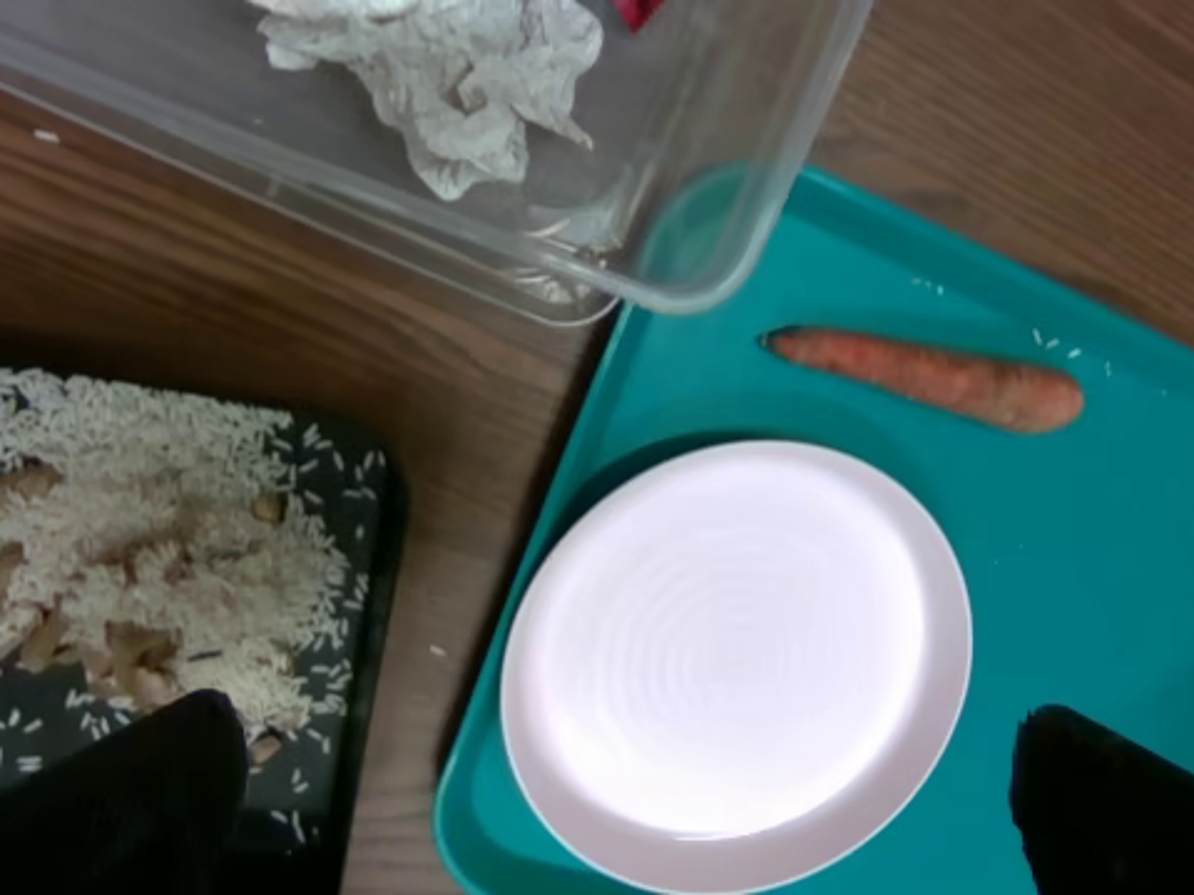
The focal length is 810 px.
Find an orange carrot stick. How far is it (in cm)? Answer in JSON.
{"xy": [1018, 396], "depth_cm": 29.8}
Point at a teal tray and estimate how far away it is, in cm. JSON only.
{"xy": [1190, 535], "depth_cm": 35.9}
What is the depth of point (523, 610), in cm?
28.2
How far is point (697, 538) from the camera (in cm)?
30.4
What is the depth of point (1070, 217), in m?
0.321
